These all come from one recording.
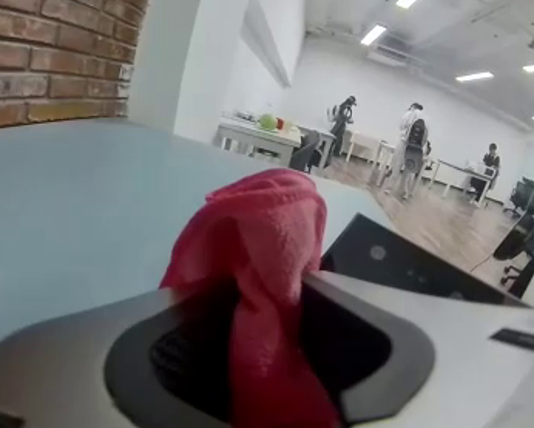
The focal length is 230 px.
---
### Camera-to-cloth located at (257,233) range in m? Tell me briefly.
Around 0.1 m.

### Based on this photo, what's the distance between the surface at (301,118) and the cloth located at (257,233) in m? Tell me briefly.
Approximately 4.8 m.

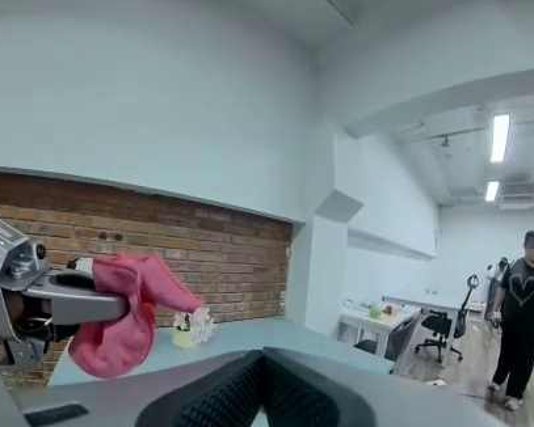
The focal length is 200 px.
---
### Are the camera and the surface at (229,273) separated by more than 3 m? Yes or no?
No

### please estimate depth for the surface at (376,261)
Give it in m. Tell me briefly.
Looks like 2.2 m.

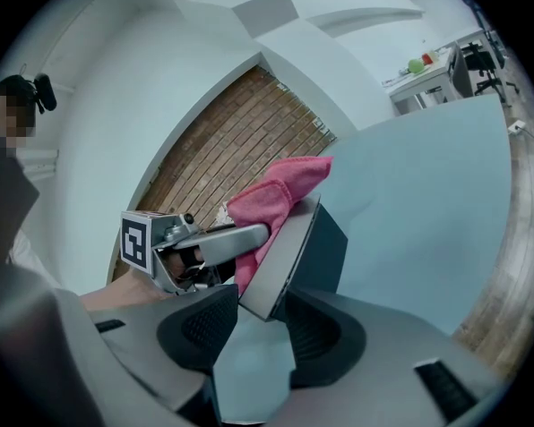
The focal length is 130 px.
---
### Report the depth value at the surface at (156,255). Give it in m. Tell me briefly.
0.1 m.

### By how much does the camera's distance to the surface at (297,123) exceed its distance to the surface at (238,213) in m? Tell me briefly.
0.6 m, approximately.

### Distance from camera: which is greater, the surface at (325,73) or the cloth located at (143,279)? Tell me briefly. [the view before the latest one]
The surface at (325,73) is more distant.

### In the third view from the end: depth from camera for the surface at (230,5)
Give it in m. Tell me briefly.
0.6 m or so.

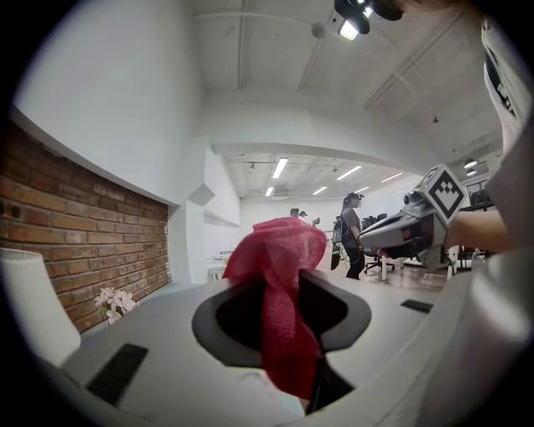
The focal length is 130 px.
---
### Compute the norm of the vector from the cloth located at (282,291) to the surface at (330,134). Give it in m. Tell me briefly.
I get 2.0 m.

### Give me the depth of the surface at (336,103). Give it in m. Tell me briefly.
I'd estimate 1.7 m.

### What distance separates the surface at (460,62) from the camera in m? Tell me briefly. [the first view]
It's roughly 3.3 m from the lens.

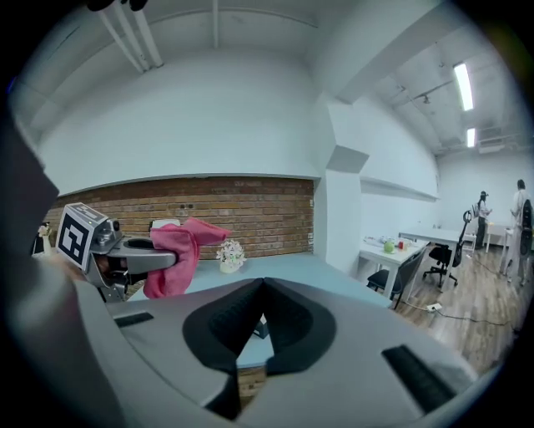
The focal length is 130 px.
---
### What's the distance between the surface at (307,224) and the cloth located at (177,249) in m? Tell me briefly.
1.1 m

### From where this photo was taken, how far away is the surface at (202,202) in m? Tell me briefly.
Roughly 0.9 m from the viewpoint.

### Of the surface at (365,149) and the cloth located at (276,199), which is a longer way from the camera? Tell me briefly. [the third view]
The surface at (365,149), I'd say.

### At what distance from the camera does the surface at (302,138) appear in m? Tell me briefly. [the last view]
I'd say 0.9 m.

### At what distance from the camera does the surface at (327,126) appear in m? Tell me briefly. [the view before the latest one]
Somewhere near 1.5 m.

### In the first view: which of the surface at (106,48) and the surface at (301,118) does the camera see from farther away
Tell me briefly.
I'd go with the surface at (301,118).

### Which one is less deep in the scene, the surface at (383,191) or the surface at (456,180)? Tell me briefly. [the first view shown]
Should be the surface at (383,191).

